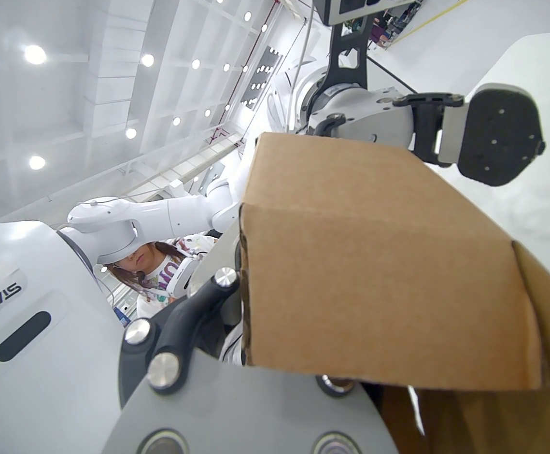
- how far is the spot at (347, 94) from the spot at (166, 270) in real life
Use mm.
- Best guess: 858 mm.
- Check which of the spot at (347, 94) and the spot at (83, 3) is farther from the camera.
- The farther one is the spot at (83, 3).
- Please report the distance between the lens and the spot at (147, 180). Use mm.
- I'd estimate 5147 mm.
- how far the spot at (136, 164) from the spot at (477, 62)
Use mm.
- Straight line: 5649 mm.
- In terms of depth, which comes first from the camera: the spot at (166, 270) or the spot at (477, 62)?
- The spot at (166, 270) is the nearer one.
